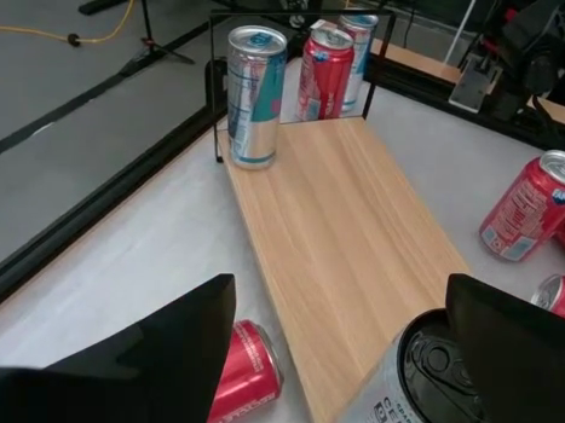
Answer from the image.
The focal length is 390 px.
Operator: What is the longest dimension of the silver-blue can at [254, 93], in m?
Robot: 0.137 m
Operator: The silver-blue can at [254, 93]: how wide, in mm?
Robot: 50 mm
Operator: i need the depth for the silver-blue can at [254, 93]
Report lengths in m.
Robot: 0.356 m
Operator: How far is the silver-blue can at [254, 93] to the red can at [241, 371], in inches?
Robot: 9.3 in
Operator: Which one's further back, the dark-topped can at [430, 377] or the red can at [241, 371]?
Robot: the red can
